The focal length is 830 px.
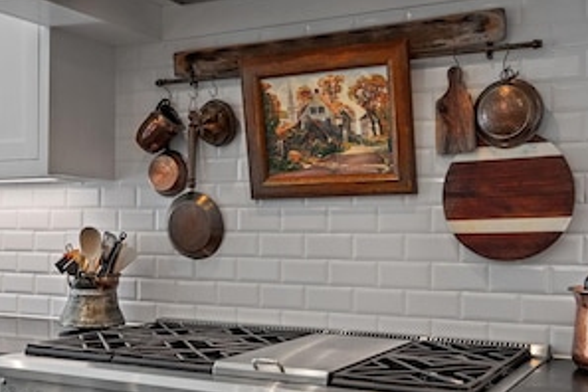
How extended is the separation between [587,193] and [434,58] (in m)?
0.56

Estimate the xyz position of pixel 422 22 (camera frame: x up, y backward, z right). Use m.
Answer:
(0.48, -2.37, 0.36)

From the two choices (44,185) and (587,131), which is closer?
(587,131)

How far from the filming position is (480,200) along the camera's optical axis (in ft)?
7.45

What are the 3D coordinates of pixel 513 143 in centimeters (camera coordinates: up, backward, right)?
(14, -224, 58)

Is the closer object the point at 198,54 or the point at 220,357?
the point at 220,357

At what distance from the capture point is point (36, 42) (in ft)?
8.70

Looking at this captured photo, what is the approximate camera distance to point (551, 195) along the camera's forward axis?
219cm

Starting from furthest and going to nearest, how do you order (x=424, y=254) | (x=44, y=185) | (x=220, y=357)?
(x=44, y=185) > (x=424, y=254) > (x=220, y=357)

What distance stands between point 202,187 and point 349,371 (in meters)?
1.07

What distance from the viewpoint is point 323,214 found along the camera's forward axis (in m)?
2.52

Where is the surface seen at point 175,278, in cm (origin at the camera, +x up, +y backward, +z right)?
(-28, -275, -40)

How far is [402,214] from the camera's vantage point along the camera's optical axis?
7.88 ft

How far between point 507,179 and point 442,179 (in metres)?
0.19

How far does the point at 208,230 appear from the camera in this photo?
2.66 m

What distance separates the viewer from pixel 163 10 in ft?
9.12

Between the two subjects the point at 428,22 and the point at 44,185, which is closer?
the point at 428,22

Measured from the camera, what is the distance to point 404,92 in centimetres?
237

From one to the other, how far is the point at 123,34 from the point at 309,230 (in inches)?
35.3

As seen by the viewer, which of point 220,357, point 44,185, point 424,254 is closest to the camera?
point 220,357

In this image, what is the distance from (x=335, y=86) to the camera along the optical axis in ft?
8.15

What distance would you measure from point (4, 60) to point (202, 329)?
3.64 feet

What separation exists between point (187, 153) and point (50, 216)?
63cm
